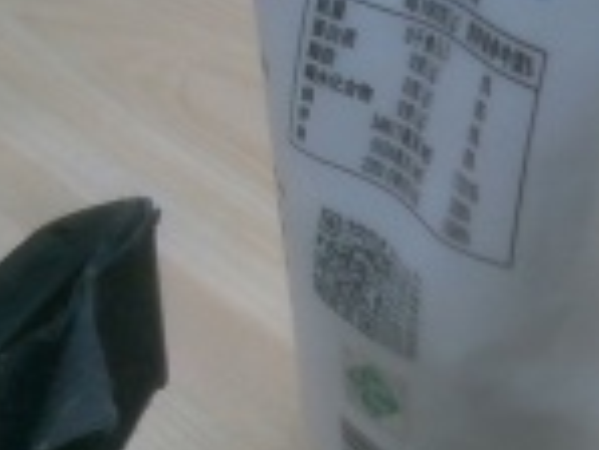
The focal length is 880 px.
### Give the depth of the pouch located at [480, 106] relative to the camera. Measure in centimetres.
9.6 centimetres

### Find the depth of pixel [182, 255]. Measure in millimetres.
244 millimetres

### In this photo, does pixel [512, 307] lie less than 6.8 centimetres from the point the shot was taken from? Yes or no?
No

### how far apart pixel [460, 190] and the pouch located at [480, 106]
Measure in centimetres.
1.1 centimetres

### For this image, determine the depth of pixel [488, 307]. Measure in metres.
0.105 metres

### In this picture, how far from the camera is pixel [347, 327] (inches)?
5.0 inches

